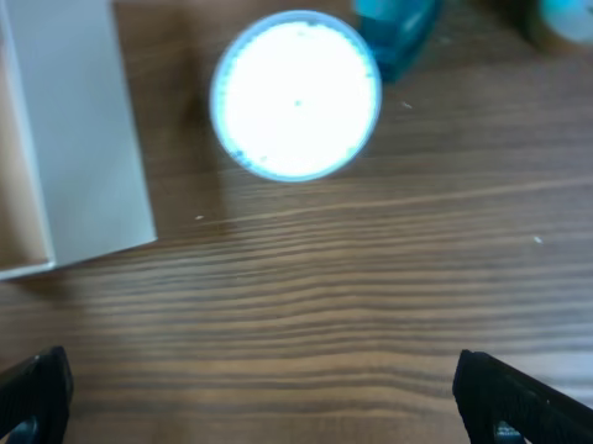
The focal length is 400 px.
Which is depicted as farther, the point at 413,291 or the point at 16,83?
the point at 413,291

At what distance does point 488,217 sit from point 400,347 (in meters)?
0.10

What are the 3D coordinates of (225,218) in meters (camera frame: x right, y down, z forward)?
(-0.052, -0.002, 0.288)

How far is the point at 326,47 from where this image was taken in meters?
0.19

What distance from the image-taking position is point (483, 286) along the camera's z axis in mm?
260

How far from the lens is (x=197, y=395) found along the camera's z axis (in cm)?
30.7

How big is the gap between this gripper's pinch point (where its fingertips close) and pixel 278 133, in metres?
0.13

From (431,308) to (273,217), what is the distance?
12.1 centimetres

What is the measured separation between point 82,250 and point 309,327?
0.16 m

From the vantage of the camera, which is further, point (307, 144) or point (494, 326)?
point (494, 326)

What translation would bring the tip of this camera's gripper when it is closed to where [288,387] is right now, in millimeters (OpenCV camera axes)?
(0, 87, 197)

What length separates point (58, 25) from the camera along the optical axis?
0.767ft

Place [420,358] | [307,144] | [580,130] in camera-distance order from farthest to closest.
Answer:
[420,358] > [580,130] > [307,144]

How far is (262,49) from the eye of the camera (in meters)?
0.19

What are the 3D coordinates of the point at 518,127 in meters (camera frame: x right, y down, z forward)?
(0.133, -0.057, 0.248)

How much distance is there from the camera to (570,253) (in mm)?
249

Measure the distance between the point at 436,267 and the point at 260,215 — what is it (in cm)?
12.3

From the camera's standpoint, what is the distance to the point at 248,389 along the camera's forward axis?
29.8 centimetres

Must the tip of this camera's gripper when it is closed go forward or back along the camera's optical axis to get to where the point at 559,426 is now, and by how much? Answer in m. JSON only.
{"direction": "back", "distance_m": 0.027}

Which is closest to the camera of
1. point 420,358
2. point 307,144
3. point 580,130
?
point 307,144

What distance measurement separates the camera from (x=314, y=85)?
0.19m

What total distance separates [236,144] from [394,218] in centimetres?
12.0

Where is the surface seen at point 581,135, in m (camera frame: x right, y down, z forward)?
(0.166, -0.051, 0.242)

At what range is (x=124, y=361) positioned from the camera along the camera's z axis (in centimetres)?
31.6

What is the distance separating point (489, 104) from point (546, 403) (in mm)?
220

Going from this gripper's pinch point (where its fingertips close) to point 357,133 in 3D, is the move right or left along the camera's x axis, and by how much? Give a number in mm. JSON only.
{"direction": "right", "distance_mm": 34}

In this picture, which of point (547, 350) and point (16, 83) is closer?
point (16, 83)
